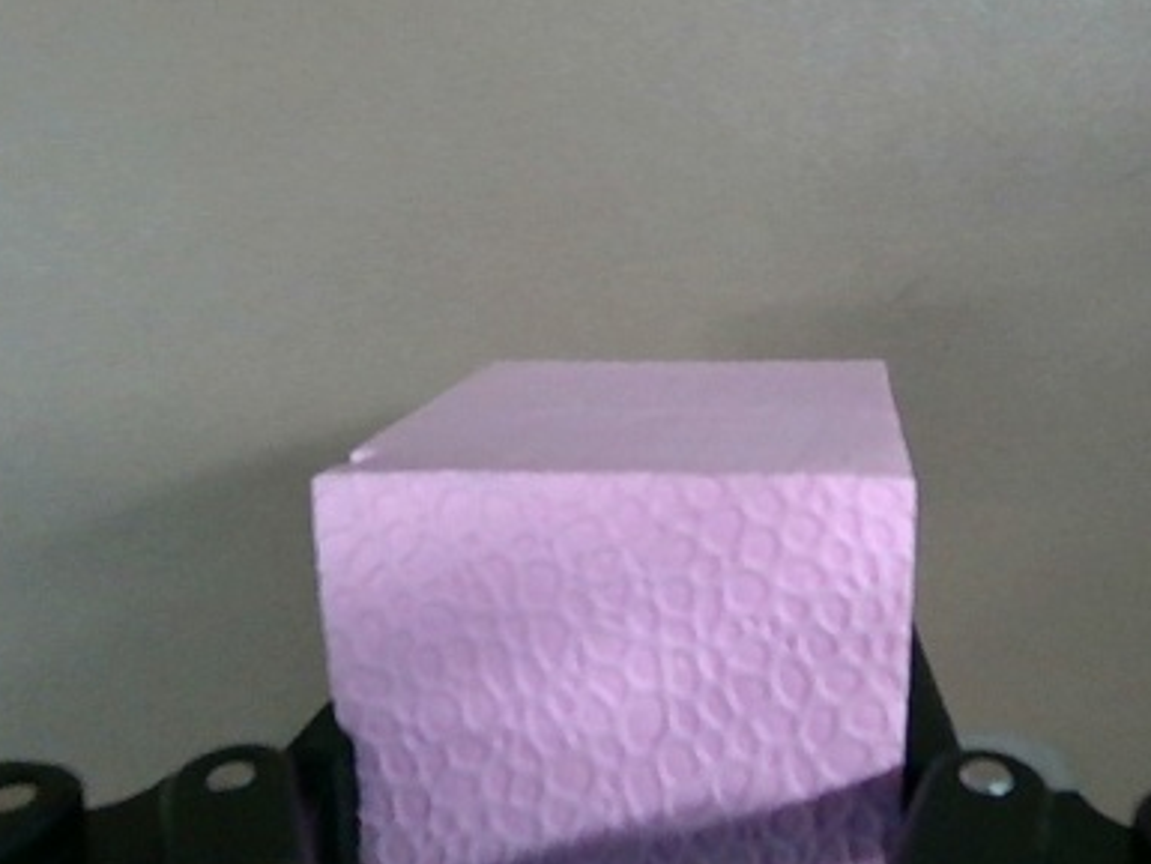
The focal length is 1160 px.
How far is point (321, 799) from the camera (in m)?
0.116
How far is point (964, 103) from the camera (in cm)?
28.6
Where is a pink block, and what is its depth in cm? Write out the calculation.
Location: (617, 587)
Opposite edges: (330, 665), (907, 665)
Apparent size = 907 - 330 = 577 px
Actual size: about 5.9 cm
Distance = focal length * actual size / apparent size = 1160 * 5.9 / 577 = 11.9 cm
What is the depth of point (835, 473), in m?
0.112
